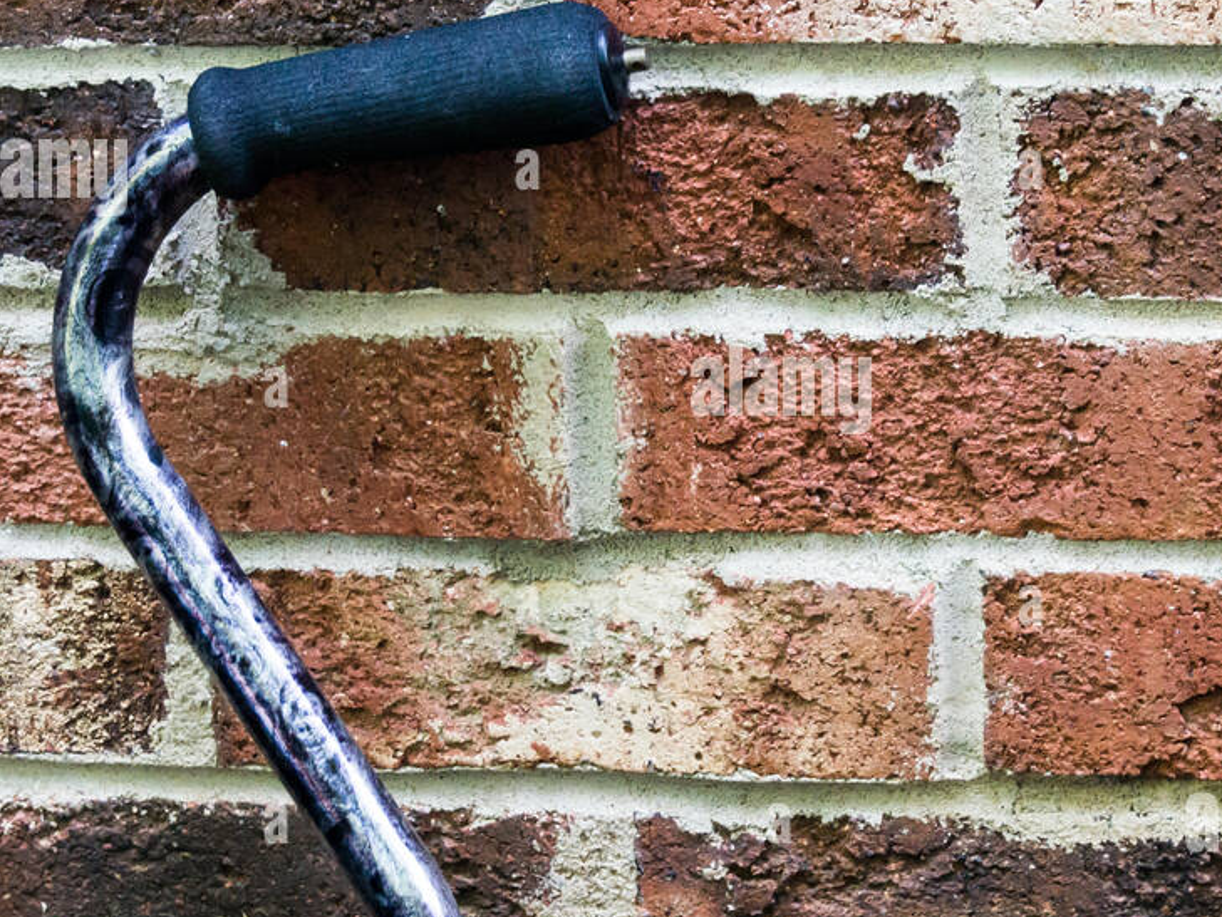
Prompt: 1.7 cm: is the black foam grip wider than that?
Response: yes

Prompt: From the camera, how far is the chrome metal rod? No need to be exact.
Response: Approximately 55 cm.

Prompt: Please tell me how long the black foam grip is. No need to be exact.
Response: It's about 11 cm long.

